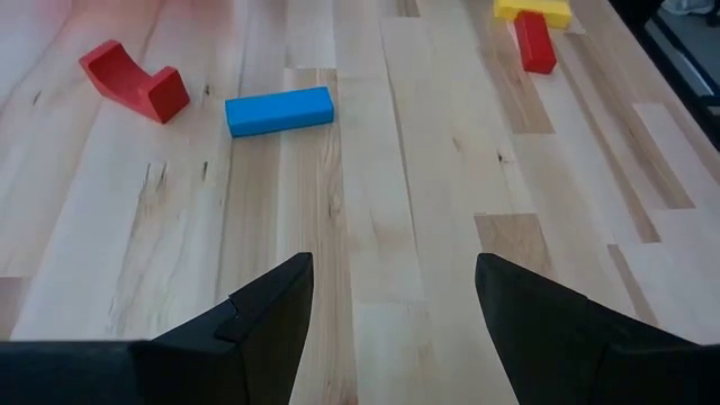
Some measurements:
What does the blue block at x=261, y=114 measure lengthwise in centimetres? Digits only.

7.6

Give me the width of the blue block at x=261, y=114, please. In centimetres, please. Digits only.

2.8

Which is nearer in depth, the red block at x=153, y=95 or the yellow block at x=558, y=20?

red block

